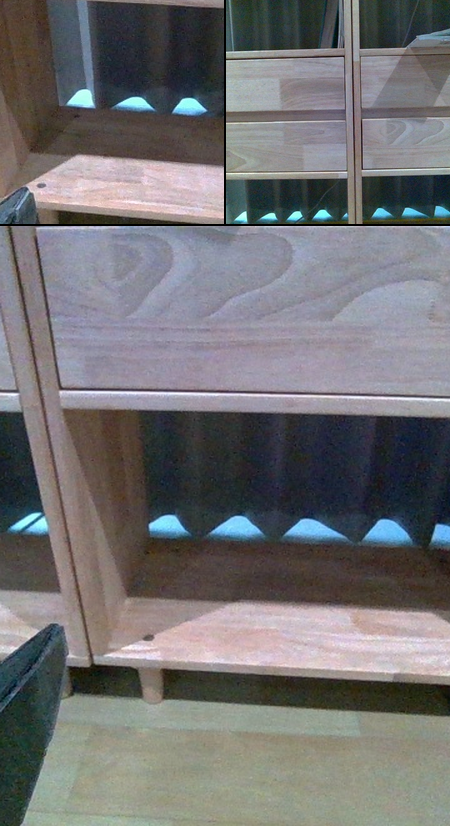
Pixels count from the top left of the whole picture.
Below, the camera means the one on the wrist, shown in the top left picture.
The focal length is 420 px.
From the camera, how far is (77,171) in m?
0.741

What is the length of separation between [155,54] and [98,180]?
290 millimetres

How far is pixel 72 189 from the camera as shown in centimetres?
70.7

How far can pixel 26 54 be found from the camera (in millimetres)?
745

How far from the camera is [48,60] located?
83.5 cm

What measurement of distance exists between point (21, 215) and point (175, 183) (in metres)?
0.630

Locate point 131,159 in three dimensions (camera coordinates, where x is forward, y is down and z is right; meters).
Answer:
(0.749, 0.084, 0.035)

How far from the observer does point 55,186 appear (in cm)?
71.3

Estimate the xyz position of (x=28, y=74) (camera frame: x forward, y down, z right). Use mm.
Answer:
(760, -66, -143)

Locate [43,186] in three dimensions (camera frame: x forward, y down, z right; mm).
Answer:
(714, 124, -112)

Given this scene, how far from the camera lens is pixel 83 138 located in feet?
2.625

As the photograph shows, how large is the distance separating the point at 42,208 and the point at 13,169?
8.4 cm

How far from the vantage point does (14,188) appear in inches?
28.74

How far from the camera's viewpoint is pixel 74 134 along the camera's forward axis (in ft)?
2.664

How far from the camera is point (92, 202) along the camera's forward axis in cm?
68.1
